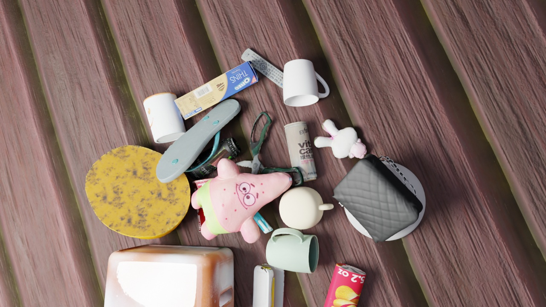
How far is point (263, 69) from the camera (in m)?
0.956
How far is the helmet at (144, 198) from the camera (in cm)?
93.7
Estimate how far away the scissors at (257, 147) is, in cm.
91.2
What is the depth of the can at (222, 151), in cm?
95.0
